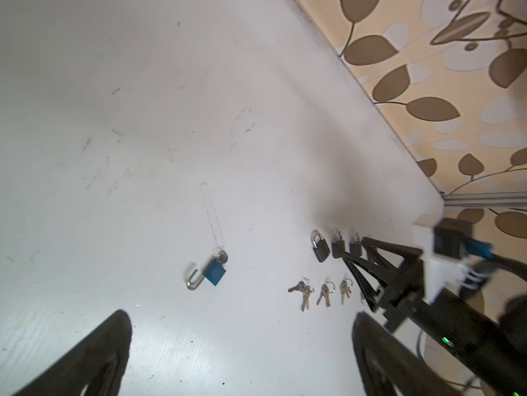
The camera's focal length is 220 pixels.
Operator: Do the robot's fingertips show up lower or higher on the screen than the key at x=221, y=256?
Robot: Lower
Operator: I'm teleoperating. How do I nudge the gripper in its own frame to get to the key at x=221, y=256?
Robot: Left 2.6 centimetres, down 12.4 centimetres and forward 18.8 centimetres
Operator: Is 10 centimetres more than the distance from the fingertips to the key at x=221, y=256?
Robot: No
